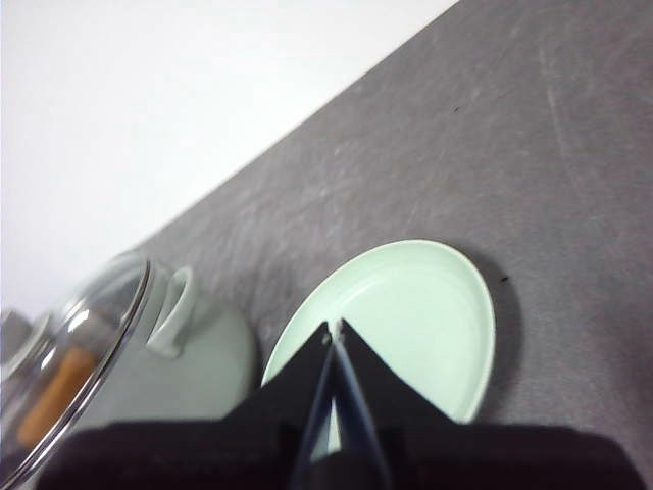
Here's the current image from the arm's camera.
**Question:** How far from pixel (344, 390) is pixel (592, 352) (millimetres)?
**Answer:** 199 millimetres

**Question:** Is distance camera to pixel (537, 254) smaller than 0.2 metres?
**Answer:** No

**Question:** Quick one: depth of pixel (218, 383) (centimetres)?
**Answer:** 36.4 centimetres

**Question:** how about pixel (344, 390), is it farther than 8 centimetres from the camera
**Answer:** Yes

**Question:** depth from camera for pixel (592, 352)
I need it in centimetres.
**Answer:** 24.6 centimetres

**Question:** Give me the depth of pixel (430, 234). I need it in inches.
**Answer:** 15.5 inches

